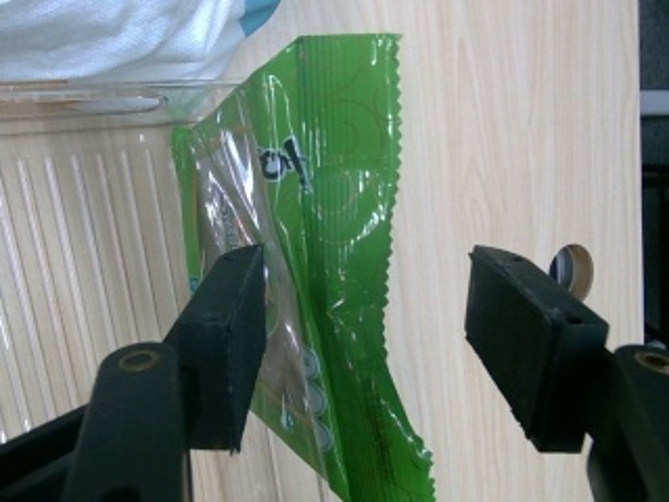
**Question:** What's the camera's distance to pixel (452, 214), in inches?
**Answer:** ~11.4 inches.

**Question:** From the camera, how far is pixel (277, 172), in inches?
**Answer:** ~4.0 inches.

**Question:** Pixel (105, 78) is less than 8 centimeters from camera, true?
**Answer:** No.

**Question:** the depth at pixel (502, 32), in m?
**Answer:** ~0.292 meters.

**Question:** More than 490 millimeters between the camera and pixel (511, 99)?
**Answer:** No.

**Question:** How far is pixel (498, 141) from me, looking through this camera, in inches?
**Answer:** ~11.8 inches.

